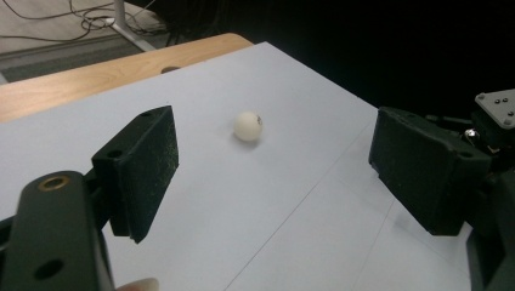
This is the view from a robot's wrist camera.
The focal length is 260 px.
What would you say the width of the ball at pixel x=248, y=126 is?
(1) 3.7 cm
(2) 0.4 cm
(3) 1.7 cm
(4) 0.8 cm
1
The ball at pixel x=248, y=126 is how far from the camera?
(1) 49.8 cm
(2) 72.3 cm
(3) 104.9 cm
(4) 34.3 cm
4
